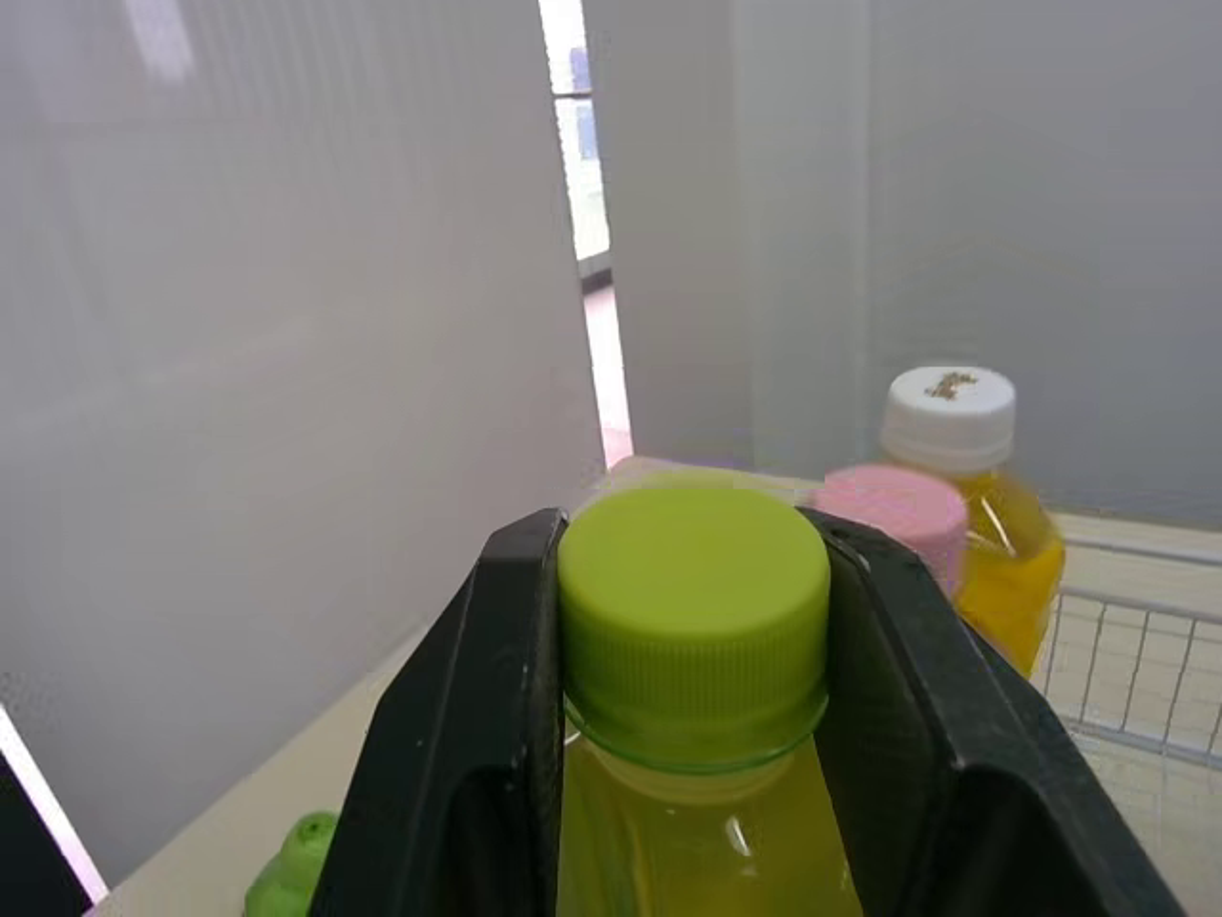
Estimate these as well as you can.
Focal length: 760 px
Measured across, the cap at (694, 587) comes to 2.7 cm.
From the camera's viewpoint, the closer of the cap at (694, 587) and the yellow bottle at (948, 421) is the cap.
